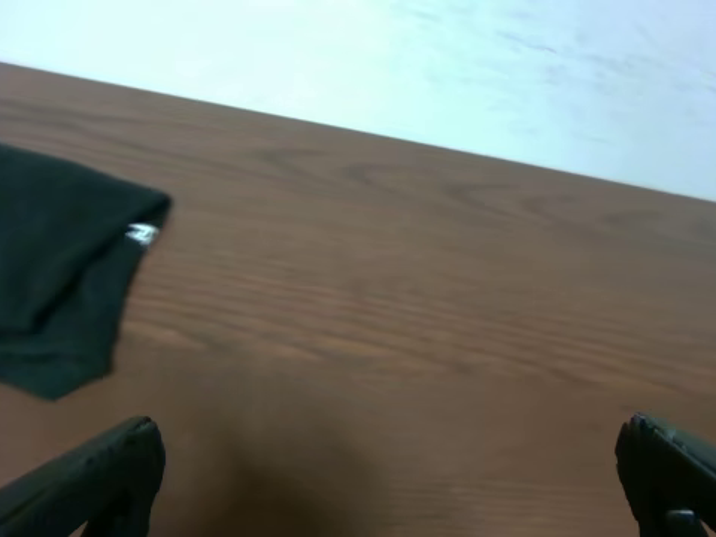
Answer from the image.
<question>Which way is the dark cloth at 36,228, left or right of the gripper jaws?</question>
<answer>From what I can see, left.</answer>
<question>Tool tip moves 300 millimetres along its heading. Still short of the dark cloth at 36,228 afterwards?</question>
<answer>No</answer>
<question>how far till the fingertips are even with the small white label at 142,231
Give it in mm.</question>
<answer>About 248 millimetres.</answer>
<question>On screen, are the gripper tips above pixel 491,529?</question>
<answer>Yes.</answer>
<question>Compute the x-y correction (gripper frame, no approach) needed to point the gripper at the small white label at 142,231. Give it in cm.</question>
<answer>Move the gripper 18 centimetres left and 6 centimetres down.</answer>
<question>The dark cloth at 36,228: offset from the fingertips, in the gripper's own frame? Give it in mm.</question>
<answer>In the end effector's own frame, reaching the dark cloth at 36,228 takes a move of 221 millimetres left, 36 millimetres down and 206 millimetres forward.</answer>
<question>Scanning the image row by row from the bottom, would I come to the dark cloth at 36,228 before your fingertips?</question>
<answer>No.</answer>
